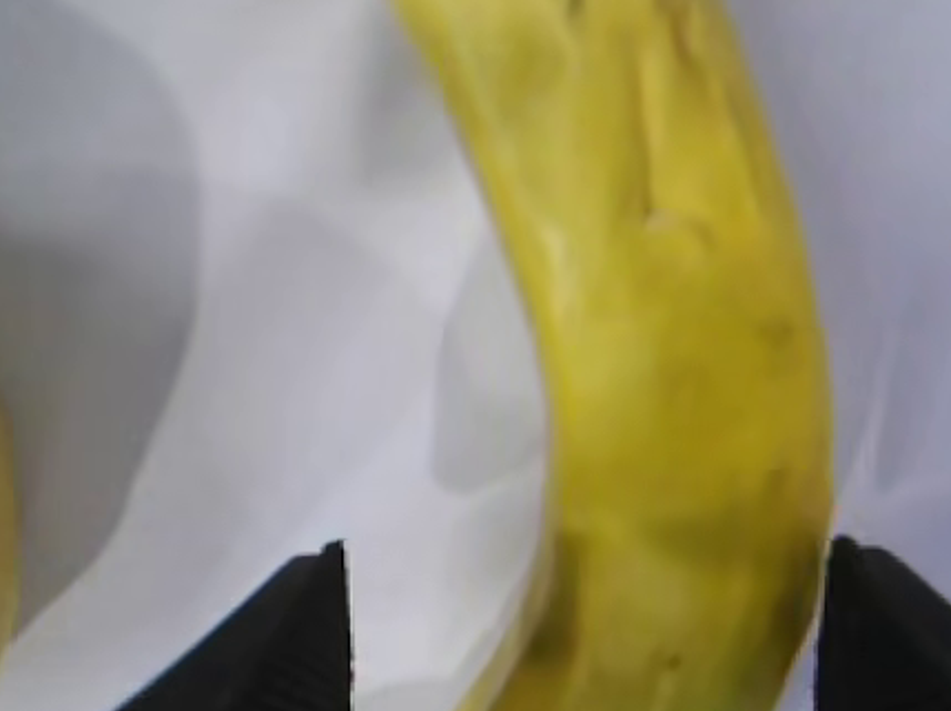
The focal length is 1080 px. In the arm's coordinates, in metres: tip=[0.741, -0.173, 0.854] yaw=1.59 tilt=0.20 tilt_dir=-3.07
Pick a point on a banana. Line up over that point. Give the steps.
Banana: at (568, 23)
Going straight down, the gripper lands at: (579, 622)
Gap right in the picture: about -0.001 m
Gap up in the picture: about 0.063 m
Picture right, in the arm's axes = (cos(yaw), sin(yaw)) = (cos(1.59), sin(1.59)) = (-0.019, 1.000)
Picture up, in the arm's axes = (-sin(yaw), cos(yaw)) = (-1.000, -0.019)
Move = gap right * picture right + gap up * picture up = -0.001 * (-0.019, 1.000) + 0.063 * (-1.000, -0.019) = (-0.063, -0.002) m
Goal = tip + move = (0.741, -0.173) + (-0.063, -0.002) = (0.678, -0.175) m
Length of the move = sqrt((-0.063)^2 + (-0.002)^2) = 0.063 m
Lined up to begin with (within 0.02 m)? 0.063 >= 0.02, so no
